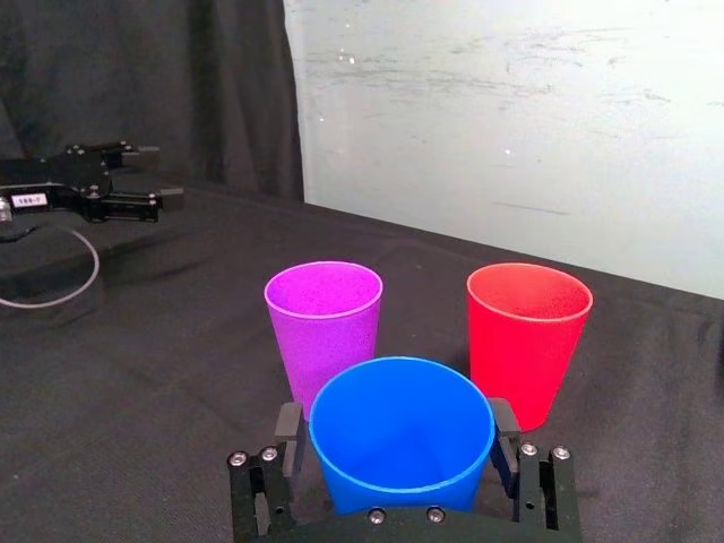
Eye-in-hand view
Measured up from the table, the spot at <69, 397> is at zero centimetres.
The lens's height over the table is twenty centimetres.
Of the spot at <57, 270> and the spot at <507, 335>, the spot at <507, 335> is higher.
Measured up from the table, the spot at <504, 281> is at seven centimetres.
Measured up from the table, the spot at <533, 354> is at six centimetres.
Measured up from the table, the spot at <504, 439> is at eight centimetres.
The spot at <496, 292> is seven centimetres above the table.
